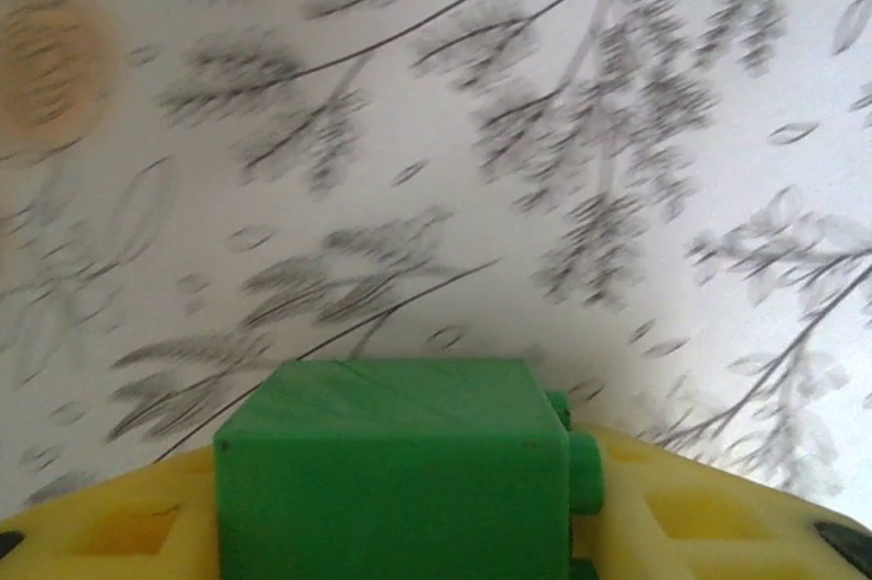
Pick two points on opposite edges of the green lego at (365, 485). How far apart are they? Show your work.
Physical size ≈ 4.5 cm
Endpoints: (217, 485), (603, 485)
Size in pixels = 603 − 217 = 386 px
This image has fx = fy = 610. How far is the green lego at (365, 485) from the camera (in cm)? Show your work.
Depth = focal length × physical size / size in pixels = 610 × 4.5 / 386 = 7.1 cm
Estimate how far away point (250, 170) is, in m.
0.104
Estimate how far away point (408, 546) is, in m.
0.068
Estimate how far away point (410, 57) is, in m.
0.099
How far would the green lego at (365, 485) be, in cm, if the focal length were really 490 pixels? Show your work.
Depth = focal length × physical size / size in pixels = 490 × 4.5 / 386 = 5.7 cm
